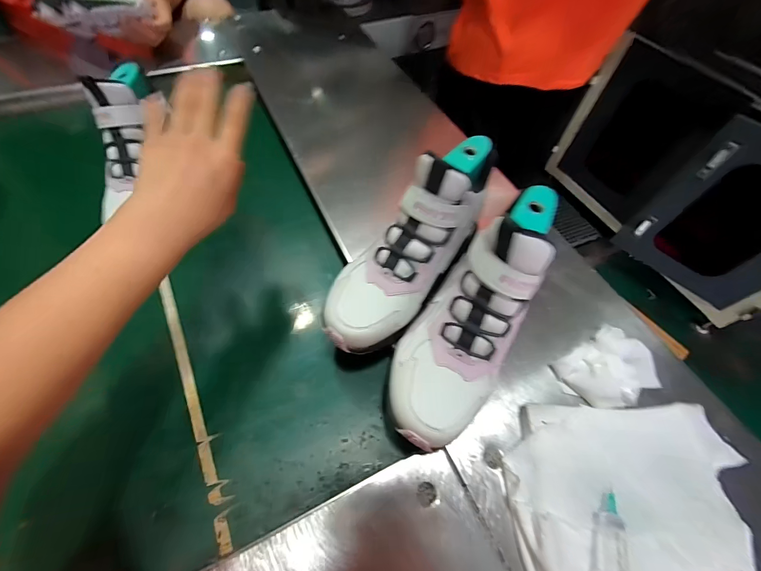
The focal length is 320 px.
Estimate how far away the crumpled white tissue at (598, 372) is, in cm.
34.7
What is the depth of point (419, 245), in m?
0.273
